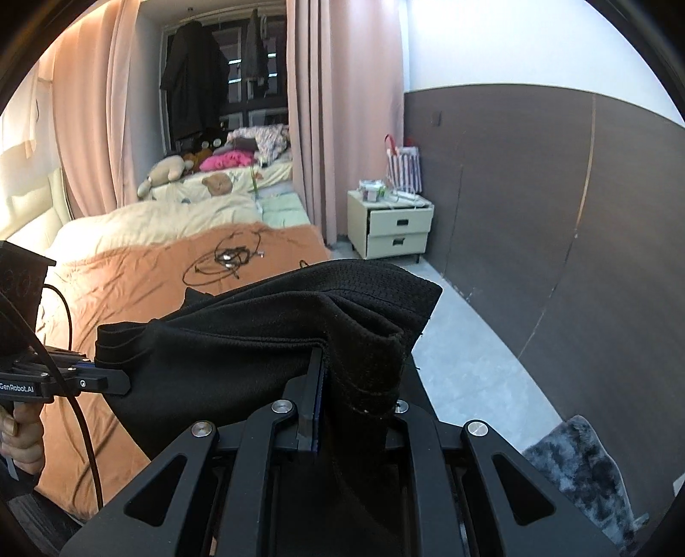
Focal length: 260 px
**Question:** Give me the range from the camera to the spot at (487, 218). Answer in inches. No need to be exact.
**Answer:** Depth: 44 inches.

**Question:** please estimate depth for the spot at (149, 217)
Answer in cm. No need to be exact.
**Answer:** 103 centimeters.

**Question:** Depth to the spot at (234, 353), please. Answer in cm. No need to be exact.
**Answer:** Depth: 12 centimeters.

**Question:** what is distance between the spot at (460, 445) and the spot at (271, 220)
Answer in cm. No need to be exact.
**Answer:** Roughly 115 centimeters.

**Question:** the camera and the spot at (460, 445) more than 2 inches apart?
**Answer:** yes

